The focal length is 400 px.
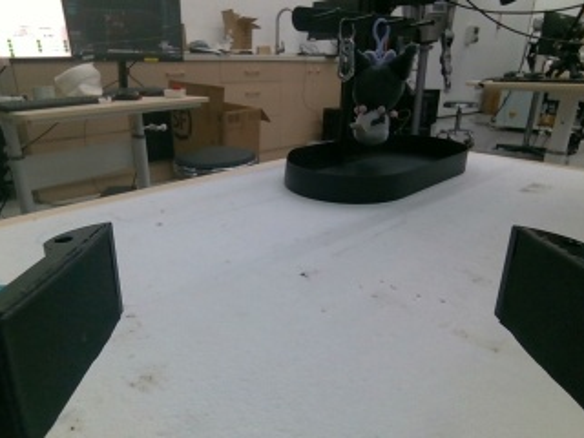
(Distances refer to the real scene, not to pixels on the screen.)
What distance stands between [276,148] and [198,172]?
1912 mm

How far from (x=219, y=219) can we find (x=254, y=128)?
218.8 cm

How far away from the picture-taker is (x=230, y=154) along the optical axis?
4.898 feet

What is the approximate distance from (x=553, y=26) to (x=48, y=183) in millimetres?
2797

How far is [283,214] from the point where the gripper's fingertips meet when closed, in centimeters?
27.4

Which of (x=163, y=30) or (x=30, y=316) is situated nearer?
(x=30, y=316)

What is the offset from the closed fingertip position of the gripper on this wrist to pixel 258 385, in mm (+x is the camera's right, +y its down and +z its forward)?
(-18, 69, 67)

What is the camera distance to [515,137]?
3923 mm

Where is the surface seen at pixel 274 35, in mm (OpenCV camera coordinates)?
(-151, -1549, 3334)

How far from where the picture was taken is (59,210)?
387 millimetres

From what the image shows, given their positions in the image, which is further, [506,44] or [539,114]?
[506,44]

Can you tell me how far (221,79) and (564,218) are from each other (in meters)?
2.637

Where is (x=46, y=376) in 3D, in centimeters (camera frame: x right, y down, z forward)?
(-4.0, 2.6, 6.1)

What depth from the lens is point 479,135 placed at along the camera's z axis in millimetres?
4028

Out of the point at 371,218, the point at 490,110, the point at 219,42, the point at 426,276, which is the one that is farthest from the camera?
the point at 490,110

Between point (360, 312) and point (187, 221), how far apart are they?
198 millimetres

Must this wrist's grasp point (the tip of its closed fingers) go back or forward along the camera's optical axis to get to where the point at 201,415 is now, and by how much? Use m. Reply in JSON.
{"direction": "forward", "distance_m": 0.051}

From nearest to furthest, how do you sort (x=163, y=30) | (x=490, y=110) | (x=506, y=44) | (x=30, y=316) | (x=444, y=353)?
1. (x=30, y=316)
2. (x=444, y=353)
3. (x=163, y=30)
4. (x=506, y=44)
5. (x=490, y=110)

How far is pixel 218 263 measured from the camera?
0.950ft

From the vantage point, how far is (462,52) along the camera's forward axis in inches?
166.80

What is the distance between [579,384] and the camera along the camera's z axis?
7.2cm

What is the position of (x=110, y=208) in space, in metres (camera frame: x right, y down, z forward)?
(-0.187, -0.010, 0.395)

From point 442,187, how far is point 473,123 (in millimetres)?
4318

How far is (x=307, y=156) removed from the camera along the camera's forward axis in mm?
529

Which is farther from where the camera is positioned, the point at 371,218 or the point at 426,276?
the point at 371,218

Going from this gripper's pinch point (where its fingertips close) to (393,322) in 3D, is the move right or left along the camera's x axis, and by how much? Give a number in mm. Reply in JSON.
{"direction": "right", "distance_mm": 54}

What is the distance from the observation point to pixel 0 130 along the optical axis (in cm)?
214.2
